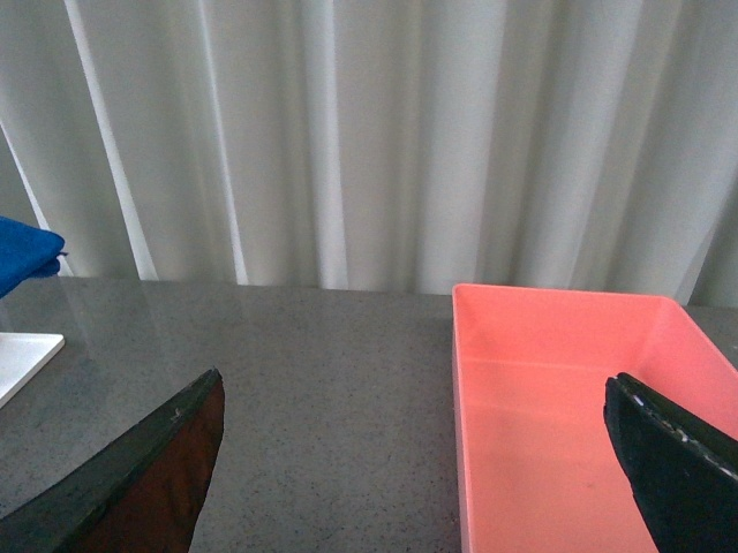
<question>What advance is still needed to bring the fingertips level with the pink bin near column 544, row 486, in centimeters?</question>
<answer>~19.1 cm</answer>
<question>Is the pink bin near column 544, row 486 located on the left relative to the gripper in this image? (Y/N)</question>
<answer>N</answer>
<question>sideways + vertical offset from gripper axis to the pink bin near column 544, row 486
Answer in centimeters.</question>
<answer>right: 15.1 cm, down: 30.0 cm</answer>
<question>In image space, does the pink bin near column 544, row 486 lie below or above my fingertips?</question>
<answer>below</answer>
